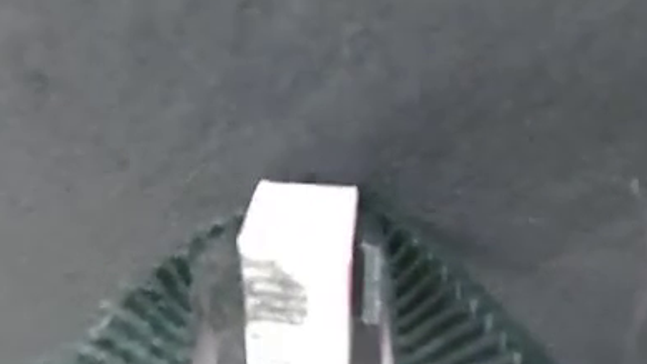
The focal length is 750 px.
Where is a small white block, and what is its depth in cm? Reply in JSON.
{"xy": [298, 328], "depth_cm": 12.2}
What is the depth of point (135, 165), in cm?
12.6
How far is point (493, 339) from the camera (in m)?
0.10
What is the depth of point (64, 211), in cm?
13.5
